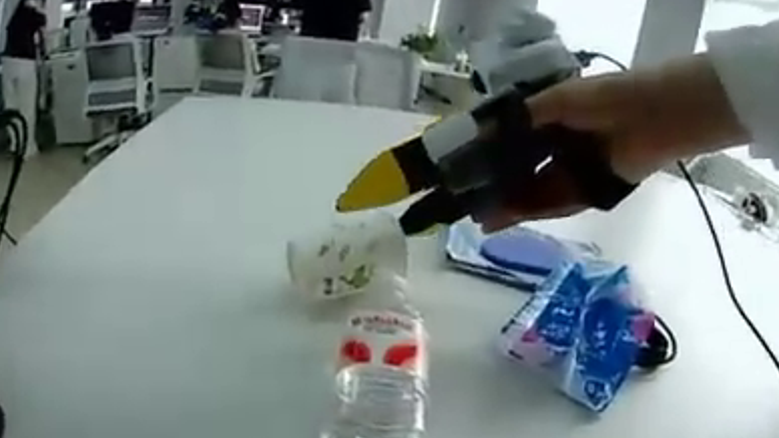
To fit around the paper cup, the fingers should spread 0.054 m.
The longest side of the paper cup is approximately 0.092 m.
